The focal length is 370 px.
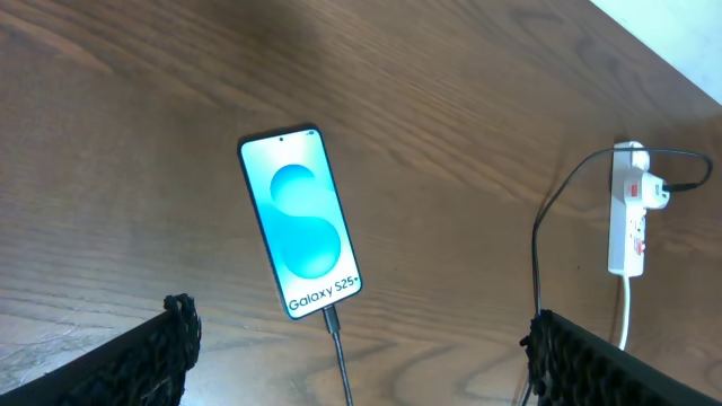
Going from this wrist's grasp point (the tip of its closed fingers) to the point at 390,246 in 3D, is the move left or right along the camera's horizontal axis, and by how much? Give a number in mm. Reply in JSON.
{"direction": "right", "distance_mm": 28}

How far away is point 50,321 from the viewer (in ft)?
0.789

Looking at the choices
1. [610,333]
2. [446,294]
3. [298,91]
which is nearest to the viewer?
[298,91]

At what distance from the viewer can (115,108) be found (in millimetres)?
264

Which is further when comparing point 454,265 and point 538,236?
point 538,236

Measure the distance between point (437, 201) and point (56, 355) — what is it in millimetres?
342

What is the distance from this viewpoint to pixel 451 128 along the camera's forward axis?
0.416 meters

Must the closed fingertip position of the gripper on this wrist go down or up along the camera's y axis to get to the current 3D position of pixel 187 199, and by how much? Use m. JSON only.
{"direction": "up", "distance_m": 0.037}

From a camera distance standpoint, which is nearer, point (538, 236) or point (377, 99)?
point (377, 99)

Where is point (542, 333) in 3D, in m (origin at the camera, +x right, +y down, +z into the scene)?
(0.046, 0.034, 0.095)

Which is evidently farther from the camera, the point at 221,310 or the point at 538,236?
the point at 538,236

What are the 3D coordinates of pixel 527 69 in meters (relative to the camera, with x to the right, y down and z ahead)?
(0.217, -0.179, 0.484)

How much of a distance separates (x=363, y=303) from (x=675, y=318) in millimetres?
629

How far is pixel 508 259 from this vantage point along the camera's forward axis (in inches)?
17.61

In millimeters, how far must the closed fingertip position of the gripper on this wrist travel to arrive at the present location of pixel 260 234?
230

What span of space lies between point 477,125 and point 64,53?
1.277 feet

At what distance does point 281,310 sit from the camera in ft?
1.029

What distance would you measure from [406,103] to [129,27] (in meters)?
0.251

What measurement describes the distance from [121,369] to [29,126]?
0.257 m

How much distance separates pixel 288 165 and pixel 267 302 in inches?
4.63

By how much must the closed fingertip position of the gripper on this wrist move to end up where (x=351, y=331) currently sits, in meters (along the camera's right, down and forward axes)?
(-0.011, 0.086, 0.248)

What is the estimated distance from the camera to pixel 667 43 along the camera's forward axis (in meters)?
0.634

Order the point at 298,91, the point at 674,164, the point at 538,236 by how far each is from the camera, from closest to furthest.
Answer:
the point at 298,91
the point at 538,236
the point at 674,164

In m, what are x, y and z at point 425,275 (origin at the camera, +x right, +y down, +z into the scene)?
(0.066, 0.076, 0.388)

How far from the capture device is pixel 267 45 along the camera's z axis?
12.60 inches

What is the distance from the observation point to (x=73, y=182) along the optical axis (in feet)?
0.821

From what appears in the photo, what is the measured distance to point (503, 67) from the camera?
46.2 centimetres
